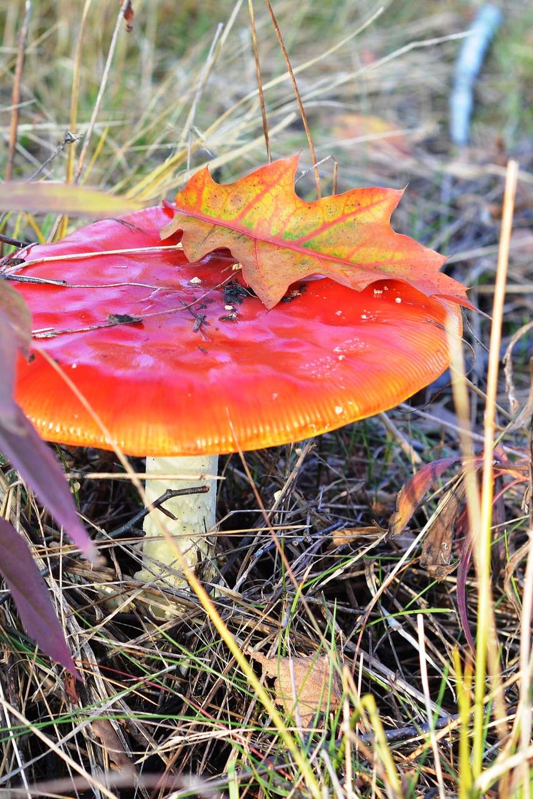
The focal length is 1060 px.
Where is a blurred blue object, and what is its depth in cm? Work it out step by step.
Location: (470, 71)
Opposite edges: (453, 142), (488, 5)
Size in pixels = sqrt((488 - 453)^2 + (142 - 5)^2) = 141 px
Physical size: about 13.3 cm
Distance = focal length * physical size / size in pixels = 1060 * 13.3 / 141 = 100.0 cm
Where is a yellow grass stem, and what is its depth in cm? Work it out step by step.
Location: (487, 487)
Opposite edges: (477, 774), (510, 160)
Size in pixels = sqrt((510 - 477)^2 + (774 - 160)^2) = 615 px
Physical size: about 17.3 cm
Distance = focal length * physical size / size in pixels = 1060 * 17.3 / 615 = 29.8 cm
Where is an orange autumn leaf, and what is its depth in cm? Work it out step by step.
Location: (302, 235)
Opposite edges: (173, 206), (463, 288)
Size in pixels = sqrt((463 - 173)^2 + (288 - 206)^2) = 301 px
Physical size: about 10.8 cm
Distance = focal length * physical size / size in pixels = 1060 * 10.8 / 301 = 38.0 cm
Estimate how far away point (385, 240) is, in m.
0.375
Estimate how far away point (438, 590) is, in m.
0.433
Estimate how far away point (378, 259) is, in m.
0.374
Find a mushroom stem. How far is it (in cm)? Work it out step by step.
Location: (185, 521)
Opposite edges: (169, 583), (188, 457)
Size in pixels = sqrt((188 - 169)^2 + (583 - 457)^2) = 127 px
Physical size: about 4.8 cm
Distance = focal length * physical size / size in pixels = 1060 * 4.8 / 127 = 40.1 cm
